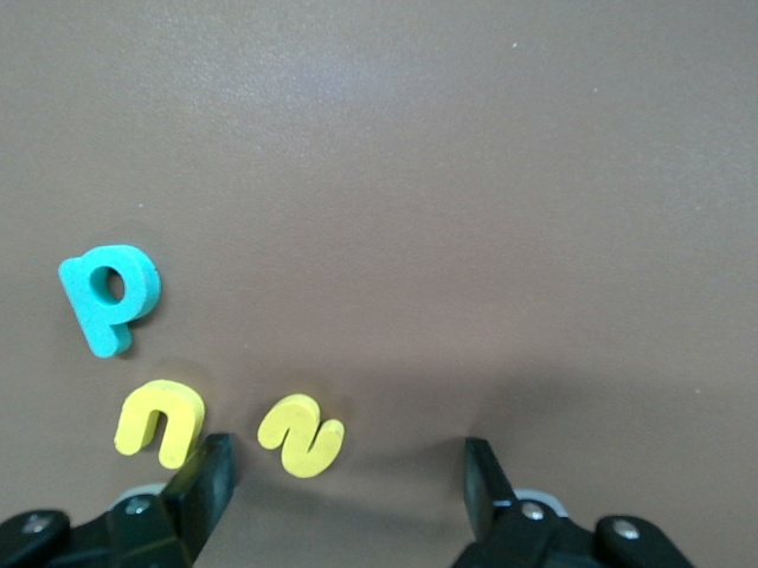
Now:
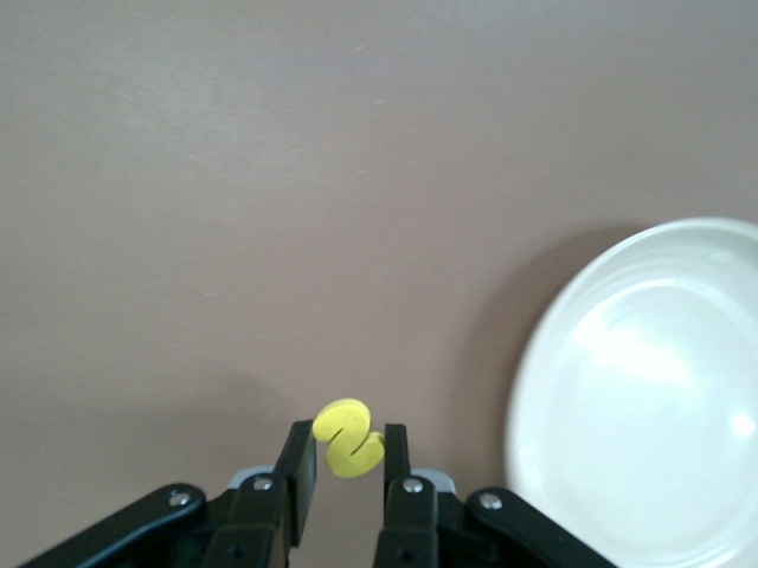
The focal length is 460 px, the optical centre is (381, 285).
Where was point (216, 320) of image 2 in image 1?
[535, 80]
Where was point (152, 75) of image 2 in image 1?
out of view
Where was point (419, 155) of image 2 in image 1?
out of view
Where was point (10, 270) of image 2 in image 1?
[256, 82]
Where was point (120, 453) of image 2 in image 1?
[454, 293]
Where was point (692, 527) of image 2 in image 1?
out of view
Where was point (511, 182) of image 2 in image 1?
out of view
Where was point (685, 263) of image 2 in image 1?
out of view
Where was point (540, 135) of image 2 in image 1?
out of view
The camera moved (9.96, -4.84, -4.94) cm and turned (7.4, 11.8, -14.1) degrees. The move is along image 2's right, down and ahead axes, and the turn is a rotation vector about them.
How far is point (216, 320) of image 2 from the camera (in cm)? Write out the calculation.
Match in image 1: (535, 80)
Lens distortion: small
Corrected for the turn = (535, 80) rotated by (-7.4, -11.8, 14.1) degrees = (465, 184)
Parallax in x = 465 - 216 = 249 px
Pixels from centre = 465 - 381 = 84 px
Depth = (focal length * move right - pixels from centre * move ahead) / parallax = (460 * 9.96 - 84 * (-4.94)) / 249 = (4581.6 - (-414.96)) / 249 = 4996.56 / 249 = 20.1 cm
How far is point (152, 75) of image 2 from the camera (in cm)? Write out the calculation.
Match in image 1: out of view, so can't triangulate
Depth: about 19.7 cm
